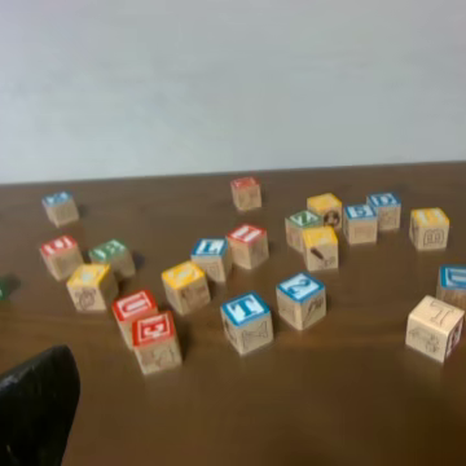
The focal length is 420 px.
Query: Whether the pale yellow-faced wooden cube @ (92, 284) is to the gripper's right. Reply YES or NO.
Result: NO
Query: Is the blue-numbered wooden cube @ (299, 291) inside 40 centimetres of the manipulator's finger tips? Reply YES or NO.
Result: YES
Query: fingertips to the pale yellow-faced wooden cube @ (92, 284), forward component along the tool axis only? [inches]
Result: Roughly 9.4 inches ahead of the tips.
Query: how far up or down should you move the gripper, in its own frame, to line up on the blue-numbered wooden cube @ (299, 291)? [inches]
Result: For the arm to point straight at the blue-numbered wooden cube @ (299, 291), its up/down shift in the gripper frame is 4.4 inches down.
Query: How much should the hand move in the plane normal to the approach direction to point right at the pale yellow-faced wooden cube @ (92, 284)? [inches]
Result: The gripper should go 6.7 inches left and 4.8 inches down.
